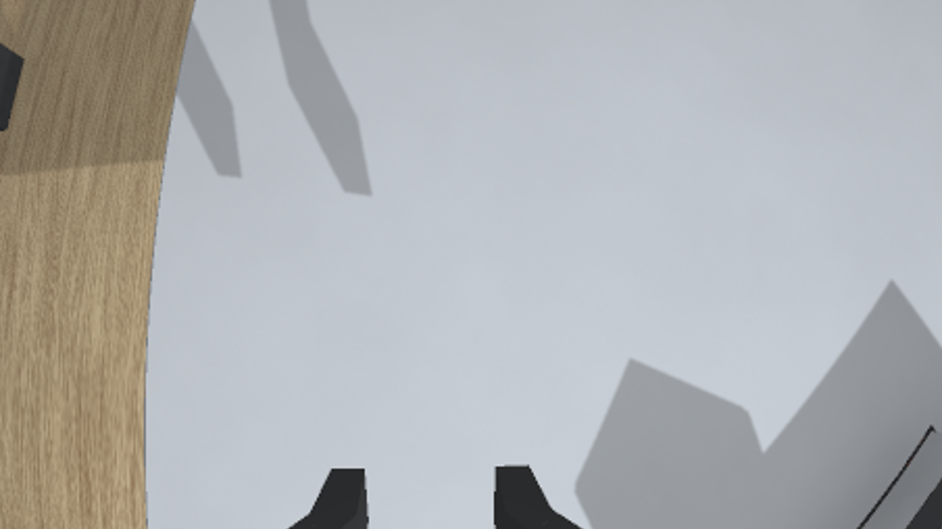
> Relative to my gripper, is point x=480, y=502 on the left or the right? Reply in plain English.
To center on point x=480, y=502, the arm must translate right.
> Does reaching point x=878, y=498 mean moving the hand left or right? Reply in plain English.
The lateral correction needed for point x=878, y=498 is to the right.
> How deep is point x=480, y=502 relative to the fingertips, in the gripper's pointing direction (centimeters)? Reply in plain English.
Point x=480, y=502 lies ahead of the gripper tips, along the gripper axis, by 3.9 centimeters.
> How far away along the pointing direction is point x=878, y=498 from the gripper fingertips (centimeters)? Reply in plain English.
In the gripper's forward direction, the gap from the tips to point x=878, y=498 measures 2.0 centimeters.
